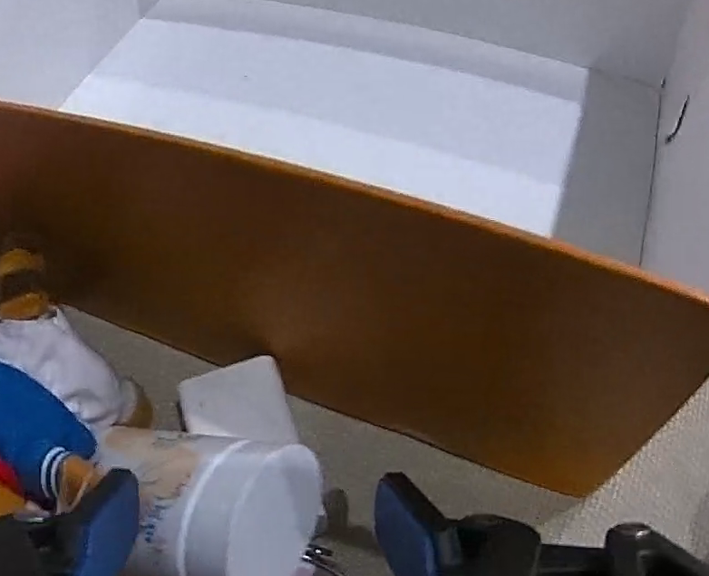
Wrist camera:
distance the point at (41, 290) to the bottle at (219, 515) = 10 centimetres
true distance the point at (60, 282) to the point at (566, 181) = 21 centimetres
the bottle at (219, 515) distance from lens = 13 centimetres
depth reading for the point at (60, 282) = 22 centimetres
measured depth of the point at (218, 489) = 13 centimetres
